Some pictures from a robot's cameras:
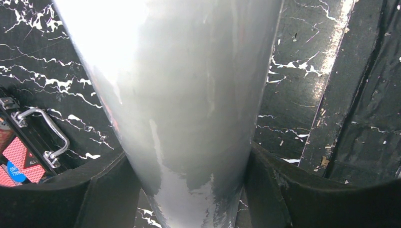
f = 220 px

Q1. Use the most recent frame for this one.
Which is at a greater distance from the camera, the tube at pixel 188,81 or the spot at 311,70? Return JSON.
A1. {"value": "spot at 311,70"}

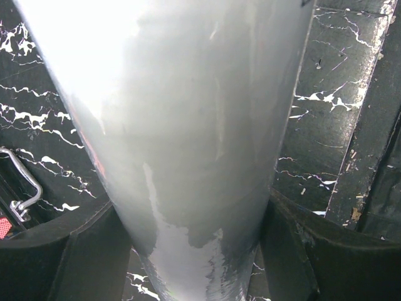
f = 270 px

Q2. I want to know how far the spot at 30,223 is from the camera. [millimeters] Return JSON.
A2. {"value_mm": 370}

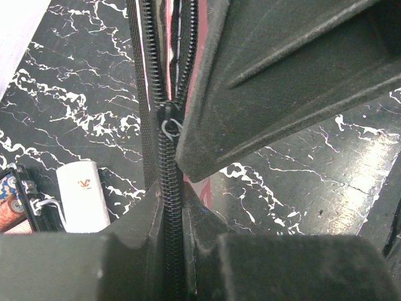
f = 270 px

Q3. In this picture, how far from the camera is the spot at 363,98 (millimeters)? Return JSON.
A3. {"value_mm": 81}

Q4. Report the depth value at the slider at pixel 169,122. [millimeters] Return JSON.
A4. {"value_mm": 108}

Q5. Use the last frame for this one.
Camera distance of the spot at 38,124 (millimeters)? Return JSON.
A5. {"value_mm": 522}

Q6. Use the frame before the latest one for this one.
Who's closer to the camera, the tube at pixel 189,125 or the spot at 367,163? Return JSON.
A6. {"value": "tube at pixel 189,125"}

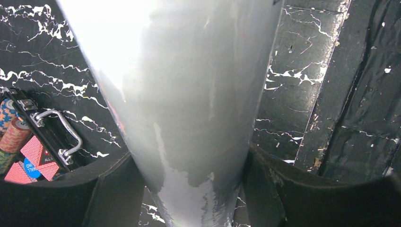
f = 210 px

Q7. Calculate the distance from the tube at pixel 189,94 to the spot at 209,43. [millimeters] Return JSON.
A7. {"value_mm": 15}

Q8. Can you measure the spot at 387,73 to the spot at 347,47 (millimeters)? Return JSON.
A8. {"value_mm": 52}

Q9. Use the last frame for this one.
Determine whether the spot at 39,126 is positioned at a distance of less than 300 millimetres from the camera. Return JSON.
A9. {"value": false}

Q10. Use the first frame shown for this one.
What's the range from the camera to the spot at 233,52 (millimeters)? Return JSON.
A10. {"value_mm": 58}

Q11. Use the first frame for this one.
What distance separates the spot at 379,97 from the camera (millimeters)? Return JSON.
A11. {"value_mm": 242}

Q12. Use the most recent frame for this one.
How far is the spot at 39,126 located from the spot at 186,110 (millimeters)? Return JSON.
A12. {"value_mm": 440}

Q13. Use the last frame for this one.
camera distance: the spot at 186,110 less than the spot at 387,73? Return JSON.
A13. {"value": true}

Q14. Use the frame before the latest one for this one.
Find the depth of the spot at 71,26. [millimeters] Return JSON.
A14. {"value_mm": 542}

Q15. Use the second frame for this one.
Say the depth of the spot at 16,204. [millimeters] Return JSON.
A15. {"value_mm": 368}

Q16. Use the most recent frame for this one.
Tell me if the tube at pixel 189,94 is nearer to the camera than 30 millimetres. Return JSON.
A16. {"value": false}

